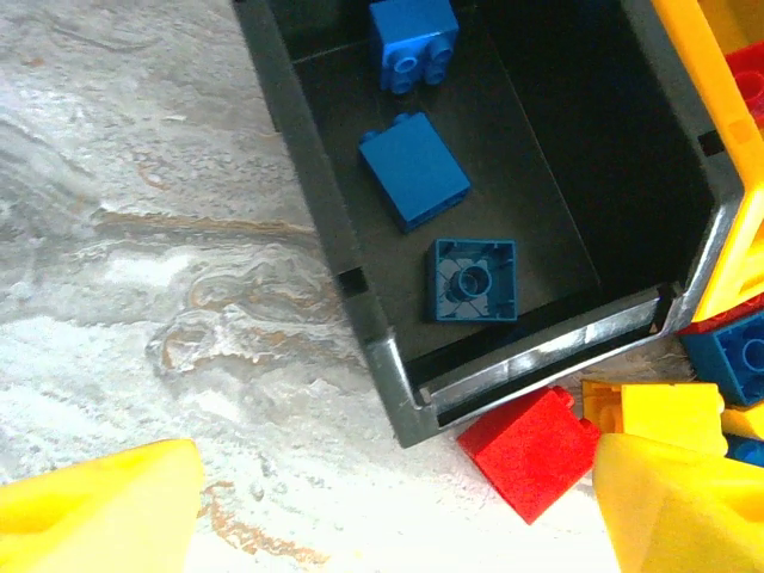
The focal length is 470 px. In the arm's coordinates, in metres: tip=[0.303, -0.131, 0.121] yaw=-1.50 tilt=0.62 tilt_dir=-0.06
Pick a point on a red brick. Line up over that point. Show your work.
Red brick: pixel (531, 451)
Spot straight below the gripper: (371, 414)
Gap right in the picture ≈ 0.056 m
Gap up in the picture ≈ -0.011 m
Picture right, in the arm's axes = (cos(yaw), sin(yaw)) = (cos(-1.50), sin(-1.50)) = (0.071, -0.997)
Picture up, in the arm's axes = (-sin(yaw), cos(yaw)) = (0.997, 0.071)
Move = gap right · picture right + gap up · picture up = 0.056 · (0.071, -0.997) + (-0.011) · (0.997, 0.071) = (-0.007, -0.057) m
New position = tip + move = (0.303, -0.131) + (-0.007, -0.057) = (0.296, -0.188) m
Length of the move = √((-0.007)² + (-0.057)²) = 0.057 m
Lined up before moving (within 0.02 m)? 0.057 ≥ 0.02, so no
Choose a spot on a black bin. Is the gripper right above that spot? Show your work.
Black bin: pixel (313, 203)
Spot straight below the gripper: (371, 414)
Gap right in the picture ≈ -0.019 m
Gap up in the picture ≈ 0.062 m
Picture right, in the arm's axes = (cos(yaw), sin(yaw)) = (cos(-1.50), sin(-1.50)) = (0.071, -0.997)
Picture up, in the arm's axes = (-sin(yaw), cos(yaw)) = (0.997, 0.071)
Move = gap right · picture right + gap up · picture up = -0.019 · (0.071, -0.997) + 0.062 · (0.997, 0.071) = (0.060, 0.023) m
New position = tip + move = (0.303, -0.131) + (0.060, 0.023) = (0.363, -0.108) m
Length of the move = √(0.060² + 0.023²) = 0.064 m
Lined up (within 0.02 m)? 0.064 ≥ 0.02, so no
